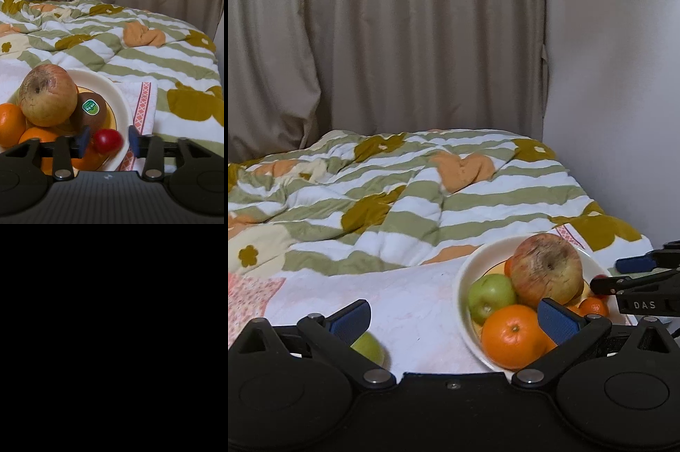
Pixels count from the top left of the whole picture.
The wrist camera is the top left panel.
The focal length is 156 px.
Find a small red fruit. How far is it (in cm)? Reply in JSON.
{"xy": [108, 141], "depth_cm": 14.7}
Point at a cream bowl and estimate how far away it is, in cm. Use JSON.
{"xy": [122, 97], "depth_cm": 21.7}
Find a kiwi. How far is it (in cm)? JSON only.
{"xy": [91, 110], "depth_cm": 19.1}
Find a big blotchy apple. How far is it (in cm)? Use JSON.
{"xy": [49, 95], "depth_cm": 14.7}
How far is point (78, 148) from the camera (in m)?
0.09
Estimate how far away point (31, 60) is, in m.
0.62
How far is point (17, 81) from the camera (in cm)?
28.8
